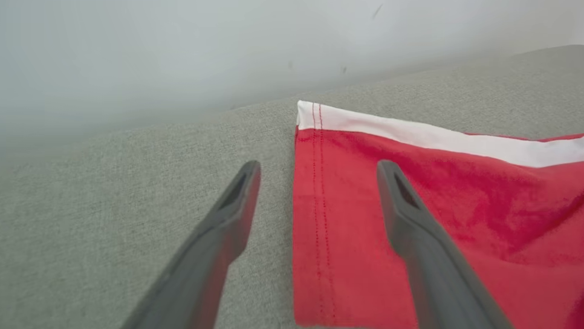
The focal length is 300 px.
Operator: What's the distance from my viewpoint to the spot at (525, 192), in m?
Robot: 0.177 m.
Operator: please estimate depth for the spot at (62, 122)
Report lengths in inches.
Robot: 13.2 in.
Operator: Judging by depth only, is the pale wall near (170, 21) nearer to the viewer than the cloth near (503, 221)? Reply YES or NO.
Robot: NO.
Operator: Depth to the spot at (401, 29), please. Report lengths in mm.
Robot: 397 mm.
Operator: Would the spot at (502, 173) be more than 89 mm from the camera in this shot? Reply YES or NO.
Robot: YES.
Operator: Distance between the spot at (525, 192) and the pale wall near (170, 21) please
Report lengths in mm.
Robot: 330 mm.
